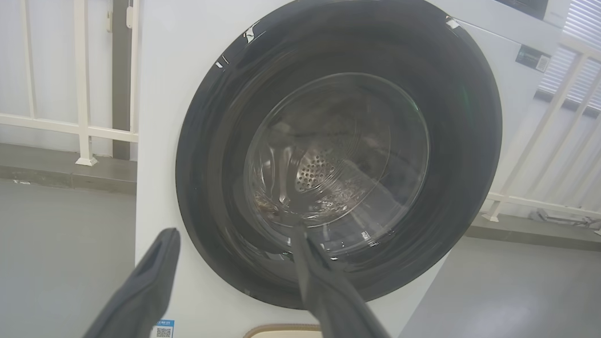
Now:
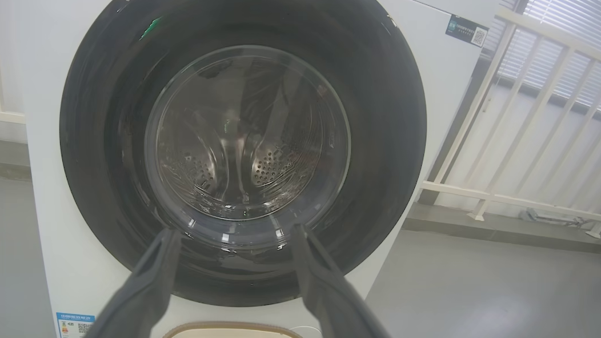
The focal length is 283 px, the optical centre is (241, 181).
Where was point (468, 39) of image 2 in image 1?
[534, 65]
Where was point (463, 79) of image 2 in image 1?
[526, 101]
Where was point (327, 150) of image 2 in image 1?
[403, 165]
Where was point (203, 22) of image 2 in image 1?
[318, 53]
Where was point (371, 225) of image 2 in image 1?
[443, 233]
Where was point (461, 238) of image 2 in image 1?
[478, 239]
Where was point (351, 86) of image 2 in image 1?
[438, 109]
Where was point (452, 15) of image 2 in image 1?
[523, 45]
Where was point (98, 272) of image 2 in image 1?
[184, 280]
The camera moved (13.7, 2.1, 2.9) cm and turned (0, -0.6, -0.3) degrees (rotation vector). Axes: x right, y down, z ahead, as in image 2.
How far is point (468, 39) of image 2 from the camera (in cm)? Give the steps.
In image 1: (534, 65)
Lens distortion: too large to triangulate
Depth by eye ≈ 35.8 cm
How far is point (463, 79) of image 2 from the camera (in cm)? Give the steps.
In image 1: (526, 101)
Lens distortion: too large to triangulate
Depth by eye ≈ 37.8 cm
